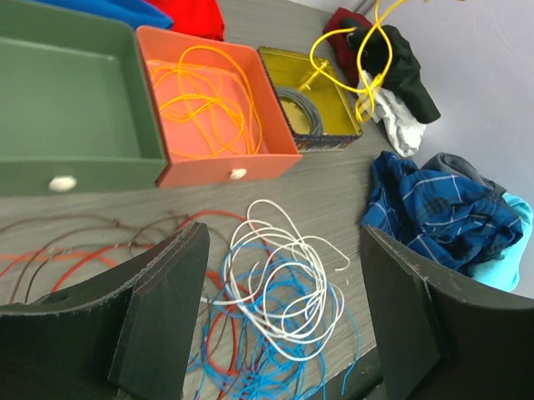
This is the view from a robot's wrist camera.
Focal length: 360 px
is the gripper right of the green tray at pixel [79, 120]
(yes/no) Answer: yes
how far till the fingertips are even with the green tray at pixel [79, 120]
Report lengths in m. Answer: approximately 0.237 meters
